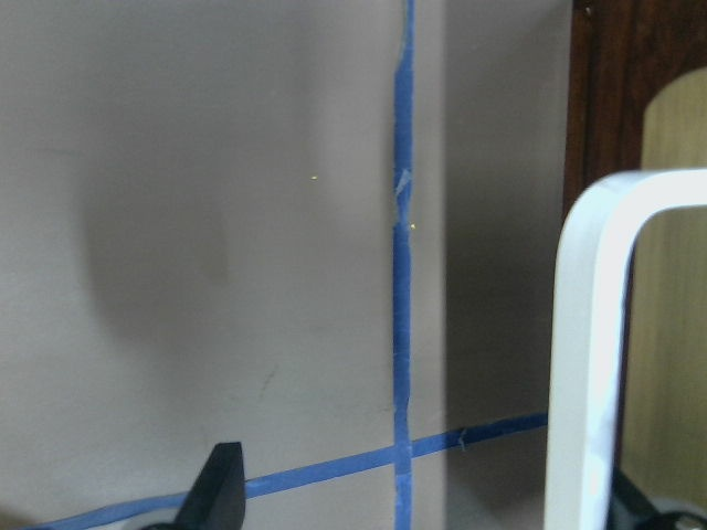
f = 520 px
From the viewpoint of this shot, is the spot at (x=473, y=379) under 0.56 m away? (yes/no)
Yes
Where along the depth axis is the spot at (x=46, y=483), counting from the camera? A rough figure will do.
0.23 m
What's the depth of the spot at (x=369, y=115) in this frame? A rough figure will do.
0.25 m
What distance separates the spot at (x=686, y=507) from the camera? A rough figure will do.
0.20 m
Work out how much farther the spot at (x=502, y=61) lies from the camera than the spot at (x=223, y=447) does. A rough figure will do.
0.14 m
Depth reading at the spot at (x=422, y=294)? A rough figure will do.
0.28 m
